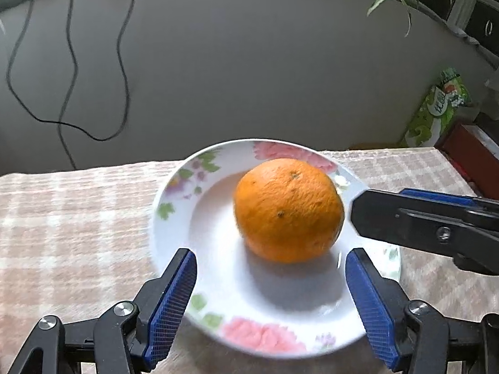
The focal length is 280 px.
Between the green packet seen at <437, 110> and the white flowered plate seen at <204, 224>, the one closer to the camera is the white flowered plate.
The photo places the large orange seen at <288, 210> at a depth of 16.1 cm.
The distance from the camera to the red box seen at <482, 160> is 64.5 cm.
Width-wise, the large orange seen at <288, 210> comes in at 6.7 cm.
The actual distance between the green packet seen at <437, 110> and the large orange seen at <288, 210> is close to 78.3 cm.
